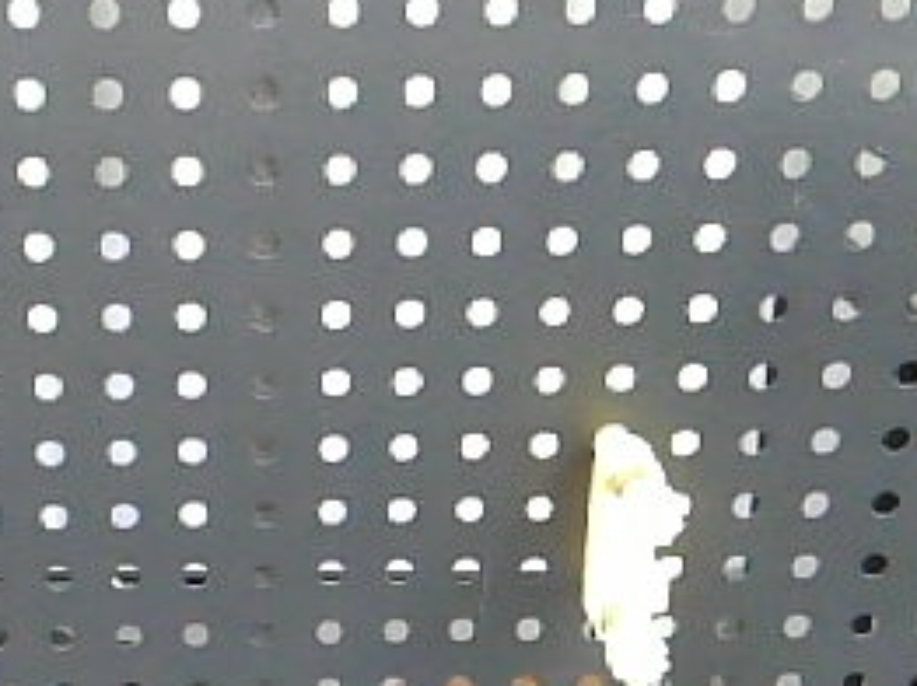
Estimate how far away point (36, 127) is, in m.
0.352
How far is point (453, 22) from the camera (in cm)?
34.5
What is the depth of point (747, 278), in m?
0.371
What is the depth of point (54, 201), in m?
0.359
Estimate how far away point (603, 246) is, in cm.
36.5
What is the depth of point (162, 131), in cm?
35.3
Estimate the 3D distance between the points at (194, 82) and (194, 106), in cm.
0.5
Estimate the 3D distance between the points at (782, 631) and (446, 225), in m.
0.130
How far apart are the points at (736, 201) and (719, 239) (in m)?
0.009
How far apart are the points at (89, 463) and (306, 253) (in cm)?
6.8
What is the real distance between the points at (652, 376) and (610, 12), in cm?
7.8
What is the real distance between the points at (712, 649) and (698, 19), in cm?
14.5
